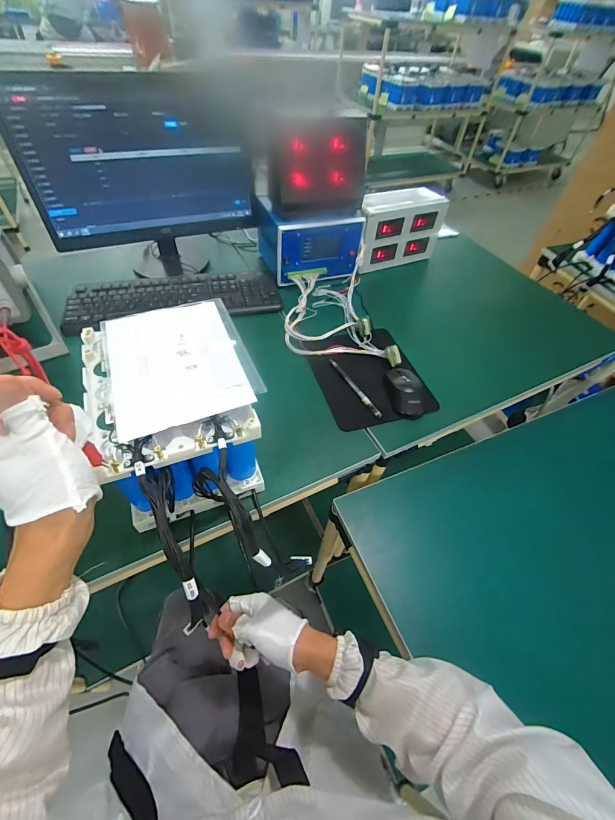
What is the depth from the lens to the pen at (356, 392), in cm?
63.7
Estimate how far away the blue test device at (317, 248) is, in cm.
81.6
